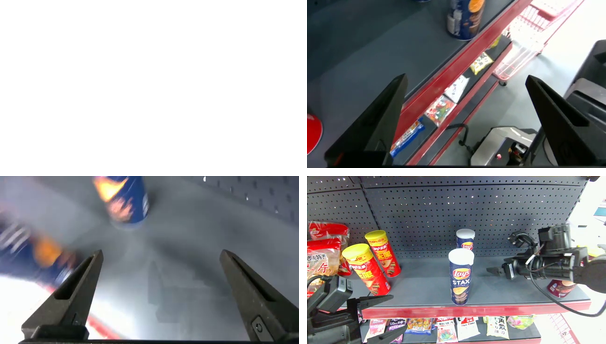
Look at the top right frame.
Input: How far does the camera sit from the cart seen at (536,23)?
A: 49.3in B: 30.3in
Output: B: 30.3in
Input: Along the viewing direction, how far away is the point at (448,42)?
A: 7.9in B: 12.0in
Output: B: 12.0in
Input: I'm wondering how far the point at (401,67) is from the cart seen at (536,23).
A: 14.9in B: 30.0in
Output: B: 30.0in
